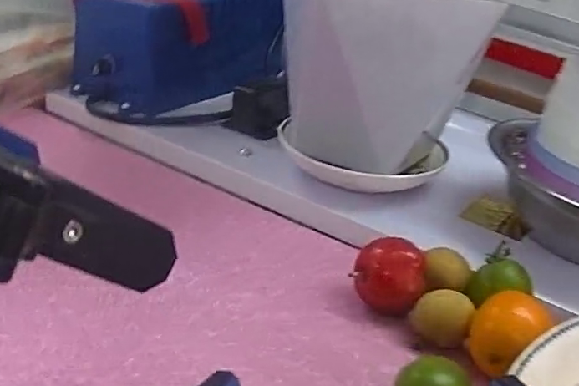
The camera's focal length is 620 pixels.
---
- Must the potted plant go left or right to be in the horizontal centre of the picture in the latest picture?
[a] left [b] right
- a
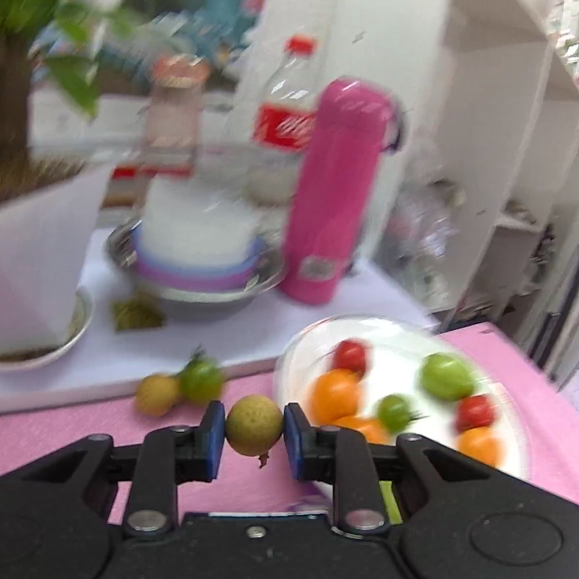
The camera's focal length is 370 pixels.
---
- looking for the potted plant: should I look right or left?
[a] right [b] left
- b
